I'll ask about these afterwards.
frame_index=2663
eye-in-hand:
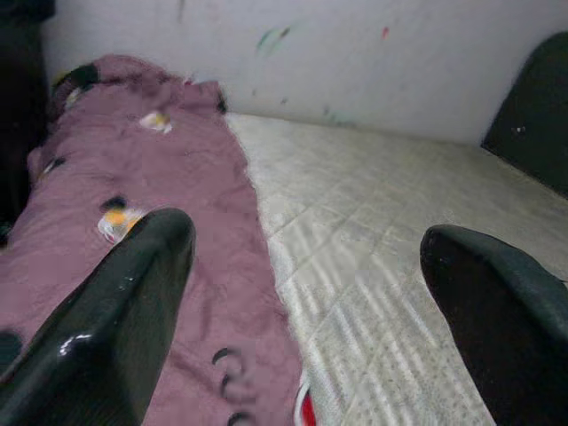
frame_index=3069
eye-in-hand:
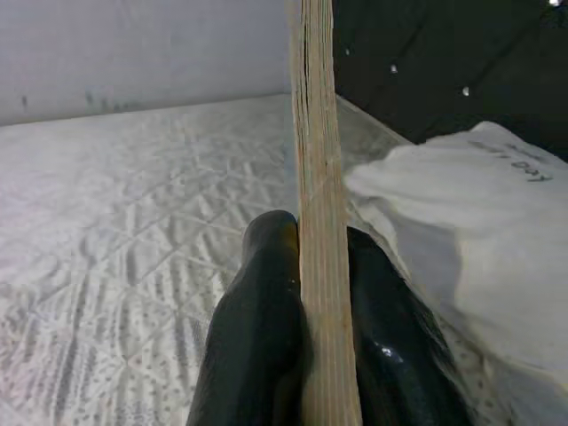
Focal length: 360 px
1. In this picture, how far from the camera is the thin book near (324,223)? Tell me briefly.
Roughly 7.1 centimetres.
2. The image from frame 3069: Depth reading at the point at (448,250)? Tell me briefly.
I'd say 46.7 centimetres.
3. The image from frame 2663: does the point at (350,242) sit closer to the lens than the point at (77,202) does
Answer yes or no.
No.
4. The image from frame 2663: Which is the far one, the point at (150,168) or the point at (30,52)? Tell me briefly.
The point at (30,52) sits farther back.
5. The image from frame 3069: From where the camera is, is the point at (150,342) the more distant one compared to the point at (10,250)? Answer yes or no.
No.
